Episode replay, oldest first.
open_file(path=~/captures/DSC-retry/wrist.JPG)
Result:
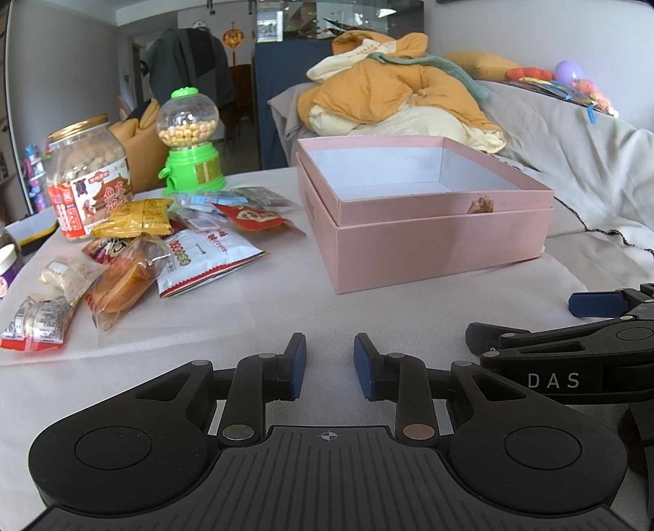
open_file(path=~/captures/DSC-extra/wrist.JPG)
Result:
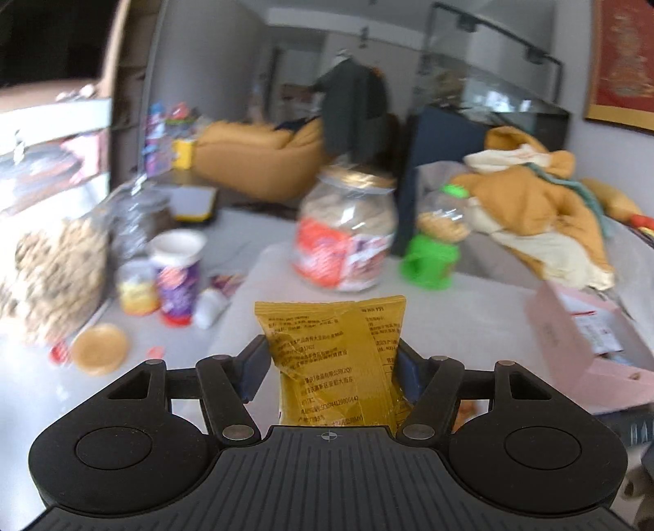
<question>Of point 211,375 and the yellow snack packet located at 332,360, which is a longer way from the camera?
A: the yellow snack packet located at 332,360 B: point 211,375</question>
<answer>A</answer>
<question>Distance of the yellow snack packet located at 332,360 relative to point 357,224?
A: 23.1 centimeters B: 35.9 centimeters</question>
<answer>A</answer>
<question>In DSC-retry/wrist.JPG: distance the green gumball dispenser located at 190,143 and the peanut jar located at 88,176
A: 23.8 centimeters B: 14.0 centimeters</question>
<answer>B</answer>
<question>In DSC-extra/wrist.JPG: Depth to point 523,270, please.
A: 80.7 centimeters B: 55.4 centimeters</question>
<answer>A</answer>
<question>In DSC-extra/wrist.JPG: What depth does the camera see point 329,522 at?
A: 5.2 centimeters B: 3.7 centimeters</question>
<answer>B</answer>
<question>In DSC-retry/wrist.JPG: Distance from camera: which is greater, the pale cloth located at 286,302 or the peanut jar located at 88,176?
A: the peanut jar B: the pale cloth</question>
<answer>A</answer>
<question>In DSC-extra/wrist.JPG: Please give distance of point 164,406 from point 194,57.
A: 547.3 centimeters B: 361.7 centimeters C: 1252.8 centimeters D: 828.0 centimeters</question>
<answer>B</answer>
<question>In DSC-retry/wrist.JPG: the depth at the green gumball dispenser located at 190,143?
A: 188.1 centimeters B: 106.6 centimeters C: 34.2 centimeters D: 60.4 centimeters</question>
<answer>C</answer>
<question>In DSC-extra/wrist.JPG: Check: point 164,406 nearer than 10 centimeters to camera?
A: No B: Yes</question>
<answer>B</answer>
